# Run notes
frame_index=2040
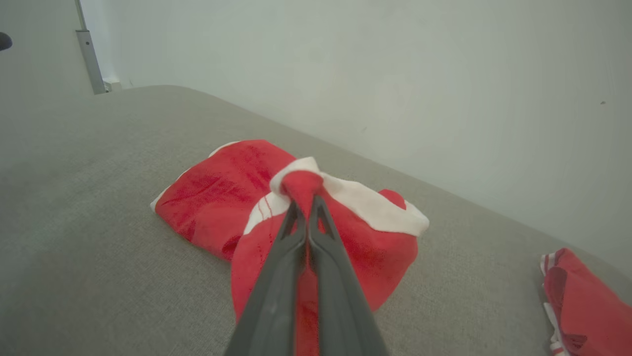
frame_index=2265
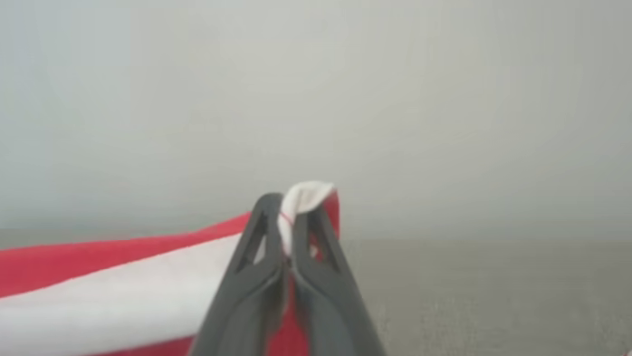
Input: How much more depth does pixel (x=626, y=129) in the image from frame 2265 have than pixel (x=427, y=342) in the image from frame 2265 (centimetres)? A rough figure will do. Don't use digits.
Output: thirteen centimetres
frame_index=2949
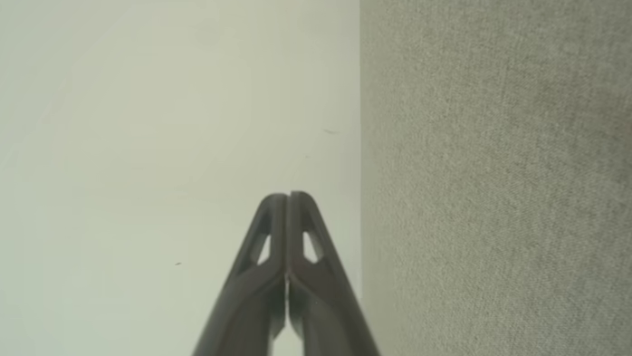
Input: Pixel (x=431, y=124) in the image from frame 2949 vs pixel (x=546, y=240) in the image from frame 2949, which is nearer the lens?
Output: pixel (x=546, y=240) in the image from frame 2949
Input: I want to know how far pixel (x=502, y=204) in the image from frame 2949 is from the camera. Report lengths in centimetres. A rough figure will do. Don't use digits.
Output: sixteen centimetres
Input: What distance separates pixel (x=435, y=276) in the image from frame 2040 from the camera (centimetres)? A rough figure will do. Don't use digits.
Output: twenty-three centimetres
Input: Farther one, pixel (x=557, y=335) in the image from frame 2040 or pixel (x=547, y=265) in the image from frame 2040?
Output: pixel (x=547, y=265) in the image from frame 2040
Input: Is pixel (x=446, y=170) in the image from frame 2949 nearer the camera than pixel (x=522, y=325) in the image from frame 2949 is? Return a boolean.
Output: false
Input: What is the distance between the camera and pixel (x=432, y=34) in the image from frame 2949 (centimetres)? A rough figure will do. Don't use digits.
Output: twenty centimetres
